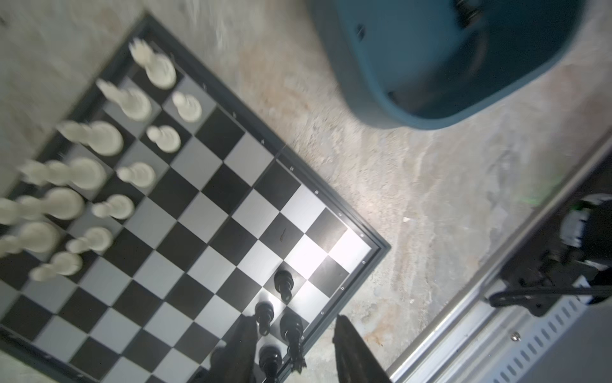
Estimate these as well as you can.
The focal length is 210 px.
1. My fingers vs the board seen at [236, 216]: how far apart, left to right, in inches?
1.8 to the left
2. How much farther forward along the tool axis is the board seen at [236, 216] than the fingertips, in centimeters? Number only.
8.8
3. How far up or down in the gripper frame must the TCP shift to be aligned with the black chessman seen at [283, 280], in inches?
1.8 down
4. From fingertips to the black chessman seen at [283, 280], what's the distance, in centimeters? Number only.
8.7
